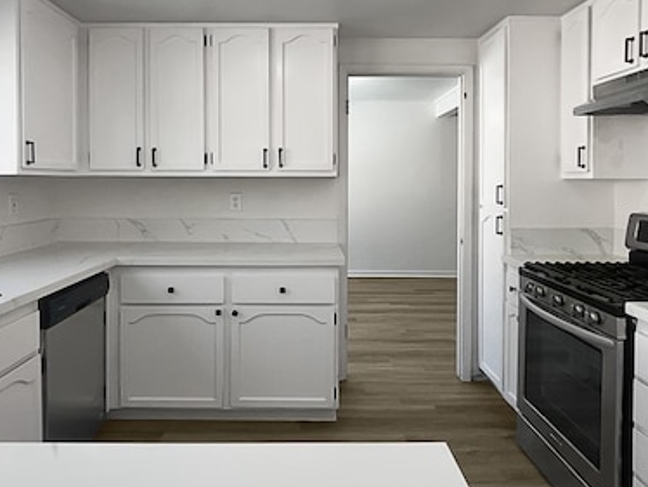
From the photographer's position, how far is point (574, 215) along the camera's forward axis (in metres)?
4.29

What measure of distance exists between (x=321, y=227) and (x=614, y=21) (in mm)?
1931

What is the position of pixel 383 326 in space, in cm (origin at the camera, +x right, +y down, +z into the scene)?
(52, 73, 681)

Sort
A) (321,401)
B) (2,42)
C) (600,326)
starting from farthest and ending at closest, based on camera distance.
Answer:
(321,401) > (2,42) > (600,326)

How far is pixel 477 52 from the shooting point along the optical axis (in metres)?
4.80

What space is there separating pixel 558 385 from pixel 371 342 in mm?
3093

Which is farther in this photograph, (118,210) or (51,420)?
(118,210)

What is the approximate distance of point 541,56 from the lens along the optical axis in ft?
13.9

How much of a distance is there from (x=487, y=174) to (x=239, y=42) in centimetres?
163

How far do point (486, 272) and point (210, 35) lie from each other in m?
2.11

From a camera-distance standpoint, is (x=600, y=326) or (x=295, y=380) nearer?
(x=600, y=326)

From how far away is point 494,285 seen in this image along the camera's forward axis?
14.9 ft

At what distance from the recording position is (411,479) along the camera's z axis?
934 millimetres

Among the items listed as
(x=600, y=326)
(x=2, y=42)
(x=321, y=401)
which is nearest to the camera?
(x=600, y=326)

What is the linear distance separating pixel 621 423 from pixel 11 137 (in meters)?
2.68

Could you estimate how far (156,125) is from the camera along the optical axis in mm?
4216

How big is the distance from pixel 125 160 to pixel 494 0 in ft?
6.80

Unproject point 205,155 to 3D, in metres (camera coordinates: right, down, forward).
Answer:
(-0.65, -0.48, 4.24)

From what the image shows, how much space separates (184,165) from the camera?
423 centimetres

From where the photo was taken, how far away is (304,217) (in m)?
4.66

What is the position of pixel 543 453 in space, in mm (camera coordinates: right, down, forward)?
(933, 896, 3331)

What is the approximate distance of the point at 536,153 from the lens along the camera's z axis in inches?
168

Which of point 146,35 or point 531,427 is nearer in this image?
point 531,427
